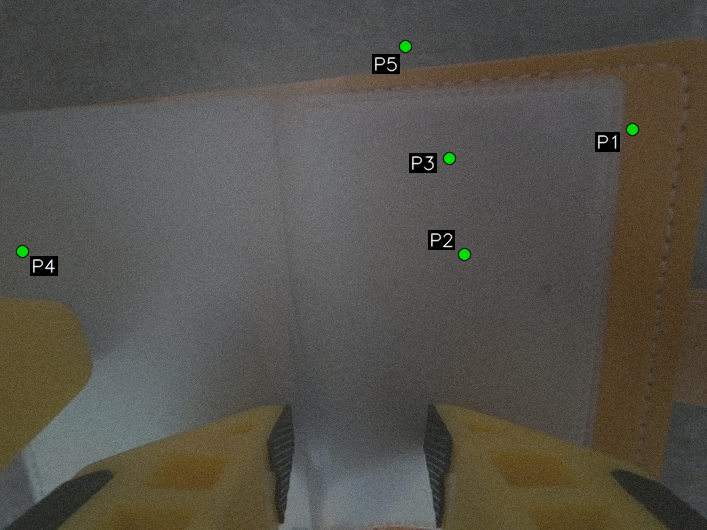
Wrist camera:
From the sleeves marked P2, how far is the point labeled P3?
Approximately 0.017 m.

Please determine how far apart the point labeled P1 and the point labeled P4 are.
About 0.121 m.

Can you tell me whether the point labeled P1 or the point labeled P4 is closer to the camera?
The point labeled P1 is closest.

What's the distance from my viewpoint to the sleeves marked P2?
About 0.079 m from the camera.

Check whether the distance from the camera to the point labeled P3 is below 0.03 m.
No

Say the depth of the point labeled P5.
About 0.082 m.

